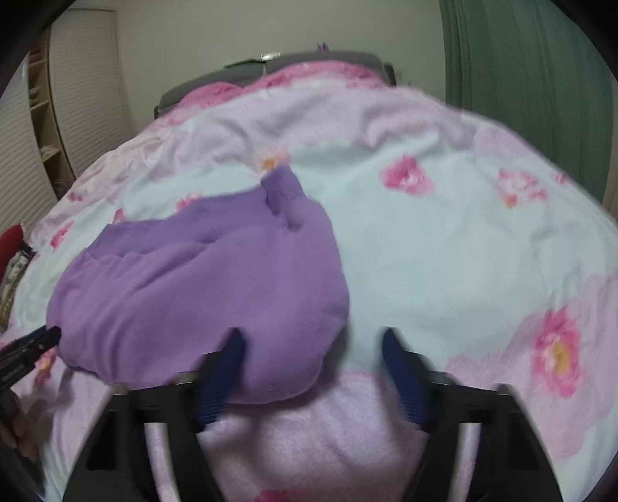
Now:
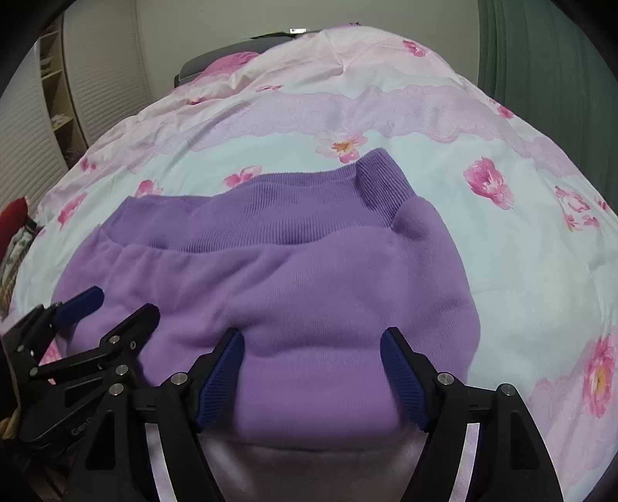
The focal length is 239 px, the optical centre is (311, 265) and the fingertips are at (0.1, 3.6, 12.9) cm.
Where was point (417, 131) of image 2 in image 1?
[344, 141]
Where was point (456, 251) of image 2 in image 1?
[334, 240]
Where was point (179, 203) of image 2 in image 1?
[141, 225]
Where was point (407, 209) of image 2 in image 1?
[292, 210]
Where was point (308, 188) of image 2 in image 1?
[231, 203]
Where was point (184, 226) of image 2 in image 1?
[143, 241]
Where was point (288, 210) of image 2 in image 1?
[214, 221]
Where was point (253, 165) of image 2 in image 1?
[196, 190]
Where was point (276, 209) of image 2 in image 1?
[206, 222]
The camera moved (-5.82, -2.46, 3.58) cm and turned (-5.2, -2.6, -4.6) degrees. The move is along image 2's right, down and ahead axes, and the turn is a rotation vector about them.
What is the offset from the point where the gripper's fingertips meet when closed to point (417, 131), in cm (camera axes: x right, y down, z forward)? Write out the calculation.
Match in image 1: (344, 141)
Lens distortion: too large to triangulate
Depth by eye ≈ 21.6 cm
Right of the camera ≈ 11.7 cm
Down from the camera ≈ -15.0 cm
From the fingertips = (right, down, depth) − fingertips = (11.7, -15.0, 21.6) − (0.1, 3.6, 12.9) = (11.6, -18.6, 8.7) cm
Between the fingers? no
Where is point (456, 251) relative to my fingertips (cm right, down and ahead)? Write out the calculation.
Match in image 1: (334, 240)
Lens distortion: too large to triangulate
Depth by eye ≈ 12.4 cm
Right of the camera ≈ 8.7 cm
Down from the camera ≈ -0.9 cm
From the fingertips = (right, down, depth) − fingertips = (8.7, -0.9, 12.4) − (0.1, 3.6, 12.9) = (8.6, -4.5, -0.5) cm
Between the fingers? no
